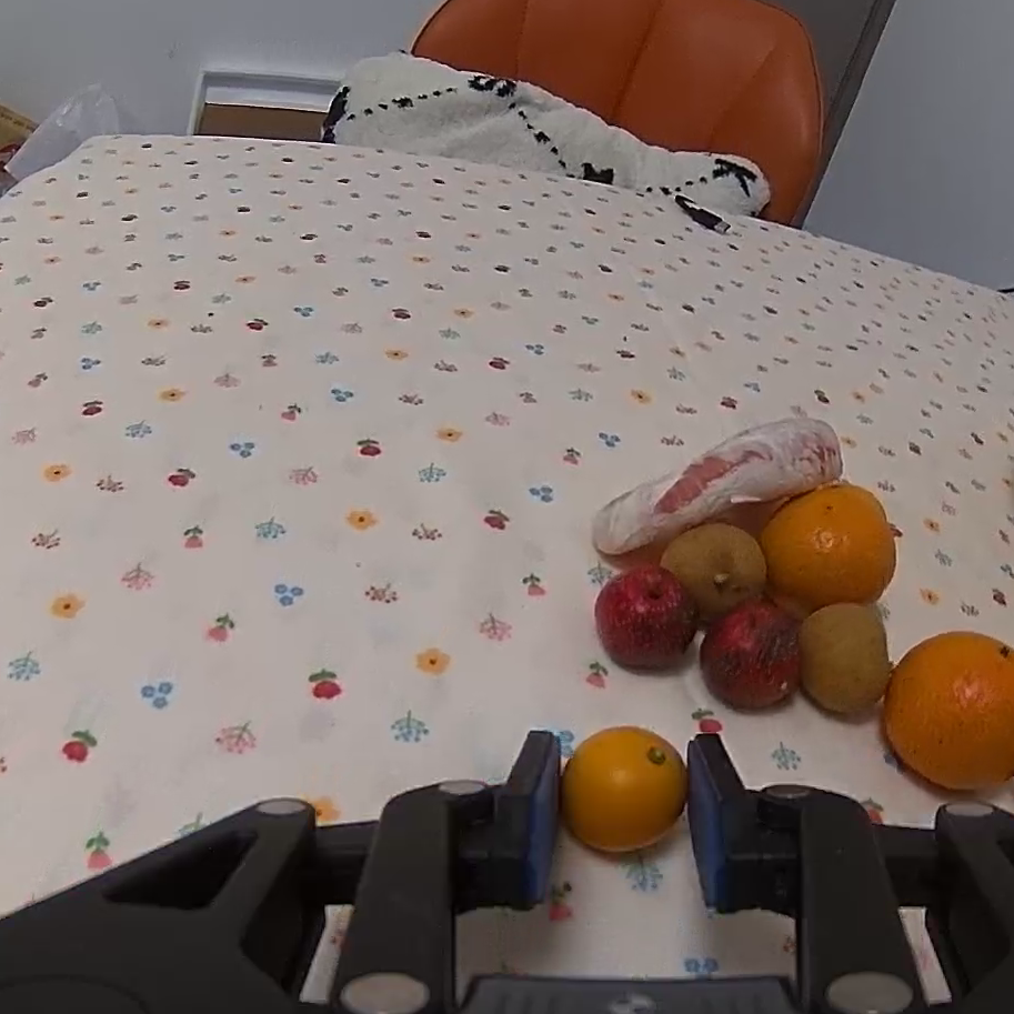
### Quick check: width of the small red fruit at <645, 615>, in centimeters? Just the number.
2.4

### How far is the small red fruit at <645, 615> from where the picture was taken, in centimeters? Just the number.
19.3

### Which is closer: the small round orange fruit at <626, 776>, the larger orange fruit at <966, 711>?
small round orange fruit

